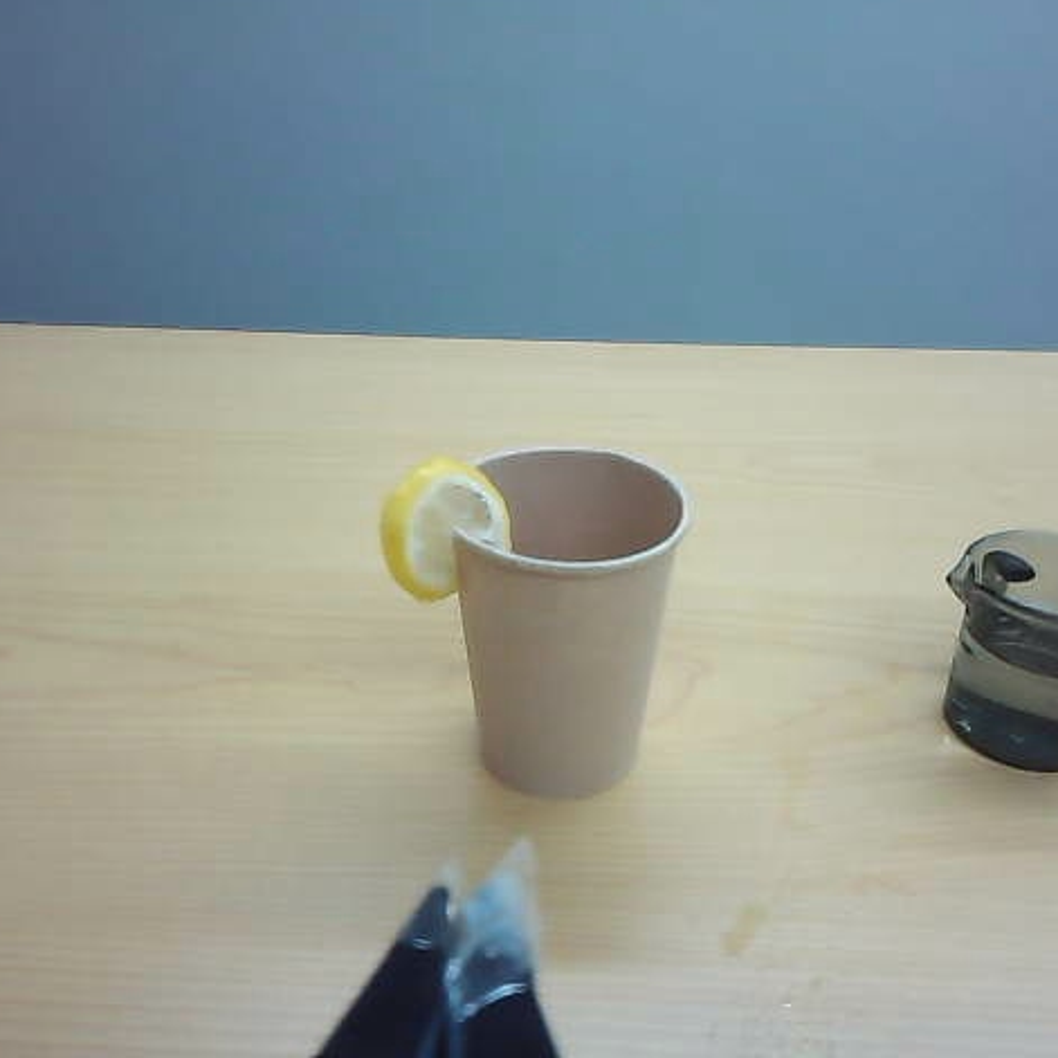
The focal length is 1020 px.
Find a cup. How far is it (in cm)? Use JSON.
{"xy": [562, 609], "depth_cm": 27.6}
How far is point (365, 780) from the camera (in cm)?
32.8
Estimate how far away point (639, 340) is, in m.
0.709
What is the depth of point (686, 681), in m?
0.376
